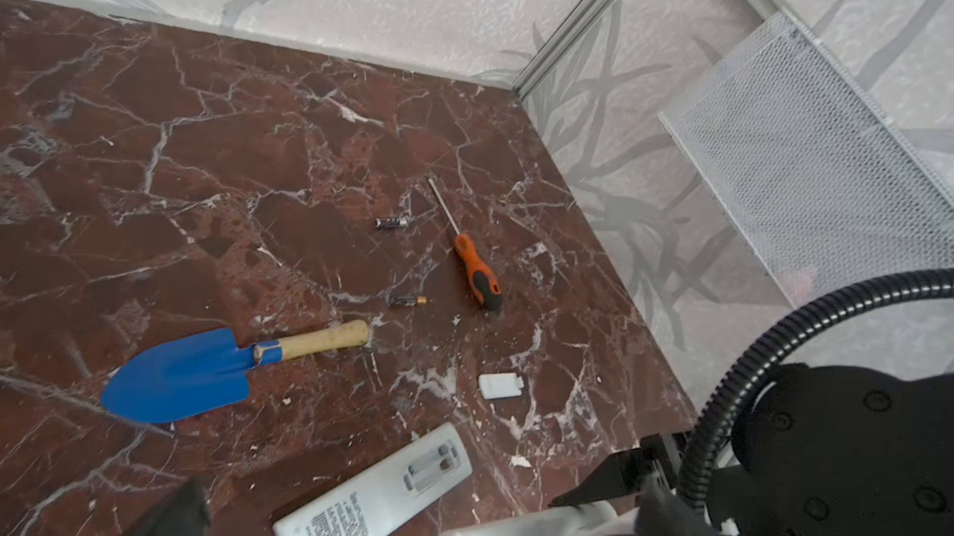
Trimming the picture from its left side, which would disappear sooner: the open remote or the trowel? the trowel
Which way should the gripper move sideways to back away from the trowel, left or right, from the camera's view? right
